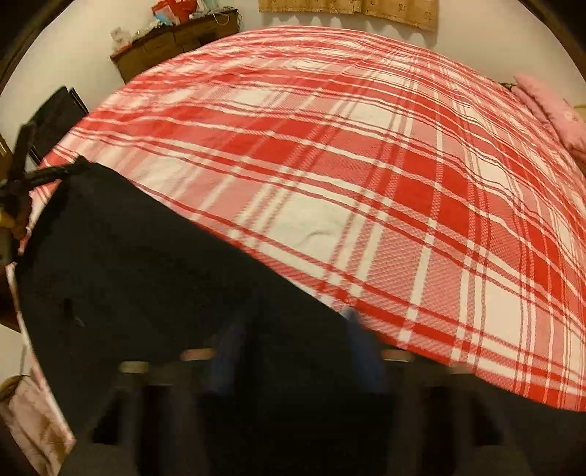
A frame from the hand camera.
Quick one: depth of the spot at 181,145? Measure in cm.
23 centimeters

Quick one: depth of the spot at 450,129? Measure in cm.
22 centimeters

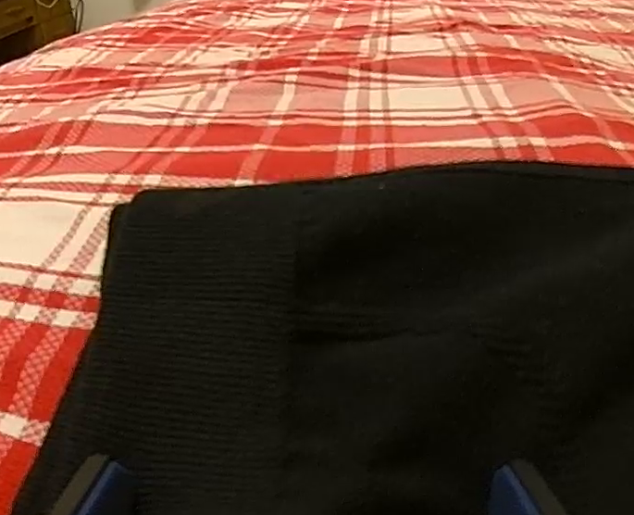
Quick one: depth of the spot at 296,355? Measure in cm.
13 centimeters

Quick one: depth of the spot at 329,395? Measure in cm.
12 centimeters

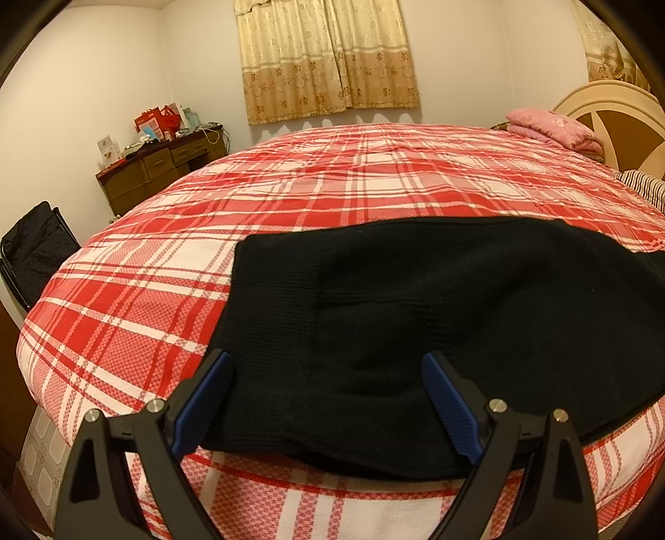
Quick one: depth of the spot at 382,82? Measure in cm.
158 centimeters

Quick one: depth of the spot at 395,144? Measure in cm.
51 centimeters

